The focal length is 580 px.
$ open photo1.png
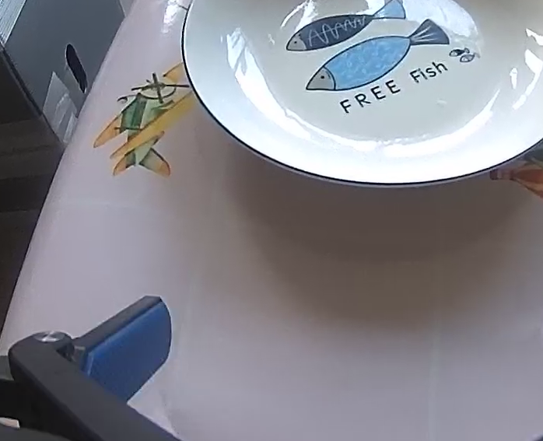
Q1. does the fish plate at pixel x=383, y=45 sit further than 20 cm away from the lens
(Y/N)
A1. Y.

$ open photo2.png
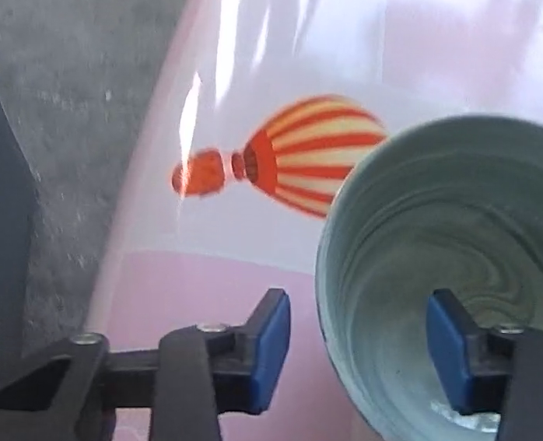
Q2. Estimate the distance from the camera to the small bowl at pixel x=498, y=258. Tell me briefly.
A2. Roughly 18.7 cm from the viewpoint.

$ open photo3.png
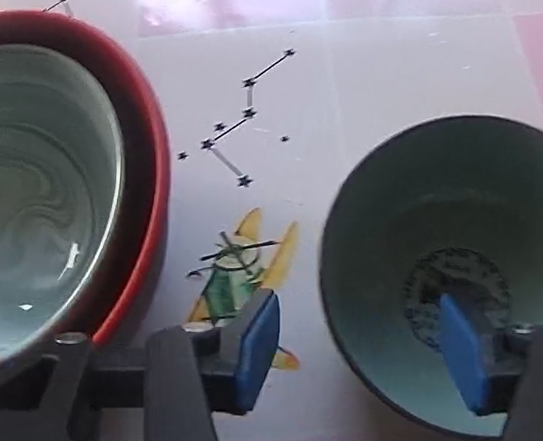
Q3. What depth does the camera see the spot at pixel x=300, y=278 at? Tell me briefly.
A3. 23.9 cm from the camera.

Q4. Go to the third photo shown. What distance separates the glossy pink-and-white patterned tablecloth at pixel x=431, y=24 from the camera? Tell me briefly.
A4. Maybe 28.3 cm.

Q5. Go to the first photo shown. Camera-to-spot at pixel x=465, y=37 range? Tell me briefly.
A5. I'd say 27.7 cm.

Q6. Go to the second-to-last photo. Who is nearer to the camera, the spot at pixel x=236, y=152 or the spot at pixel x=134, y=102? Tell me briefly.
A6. the spot at pixel x=236, y=152

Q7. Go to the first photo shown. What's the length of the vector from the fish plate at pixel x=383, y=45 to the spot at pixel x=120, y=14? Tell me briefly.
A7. Around 73.3 cm.

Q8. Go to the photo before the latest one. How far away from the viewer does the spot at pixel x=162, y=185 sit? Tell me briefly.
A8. Its depth is about 23.7 cm.

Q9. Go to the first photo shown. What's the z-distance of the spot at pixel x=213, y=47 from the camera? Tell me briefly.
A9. It's roughly 27.2 cm from the lens.

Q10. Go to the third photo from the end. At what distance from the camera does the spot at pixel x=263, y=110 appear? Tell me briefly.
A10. Looks like 26.7 cm.

